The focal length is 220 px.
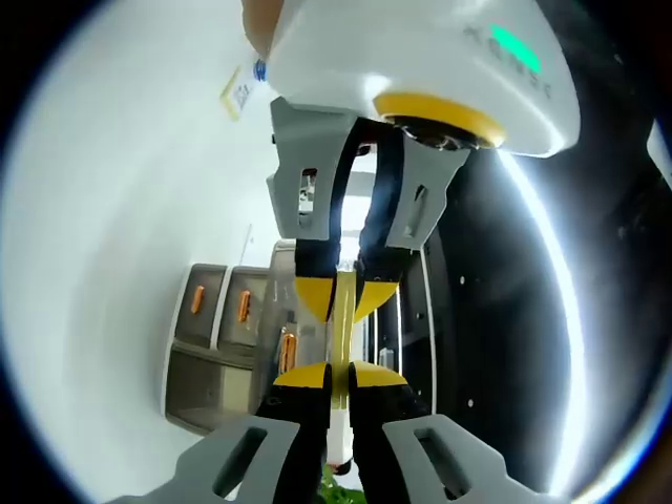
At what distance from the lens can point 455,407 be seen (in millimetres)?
2275

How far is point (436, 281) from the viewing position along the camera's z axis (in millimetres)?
3402

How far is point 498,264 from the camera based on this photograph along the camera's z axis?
203.0 centimetres

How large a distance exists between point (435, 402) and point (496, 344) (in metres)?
1.595

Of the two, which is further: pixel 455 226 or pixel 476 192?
pixel 455 226

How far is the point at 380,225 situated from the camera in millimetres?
105

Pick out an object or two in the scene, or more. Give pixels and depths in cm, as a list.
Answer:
- pen [342, 326]: 10.9 cm

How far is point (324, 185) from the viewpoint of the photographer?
3.39 inches

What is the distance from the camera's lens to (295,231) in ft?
0.320

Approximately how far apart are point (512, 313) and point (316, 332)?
95.95 inches

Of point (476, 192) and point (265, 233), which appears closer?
point (265, 233)

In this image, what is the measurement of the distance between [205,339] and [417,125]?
274 millimetres

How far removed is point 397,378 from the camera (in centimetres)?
8.3

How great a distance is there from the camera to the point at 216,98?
25.0 cm

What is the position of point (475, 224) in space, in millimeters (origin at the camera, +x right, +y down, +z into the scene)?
(1754, -466, 2473)

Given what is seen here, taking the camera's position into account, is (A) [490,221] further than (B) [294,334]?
Yes

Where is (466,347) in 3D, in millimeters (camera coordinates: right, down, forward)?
(1663, 1143, 2409)

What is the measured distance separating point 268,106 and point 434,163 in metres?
0.585
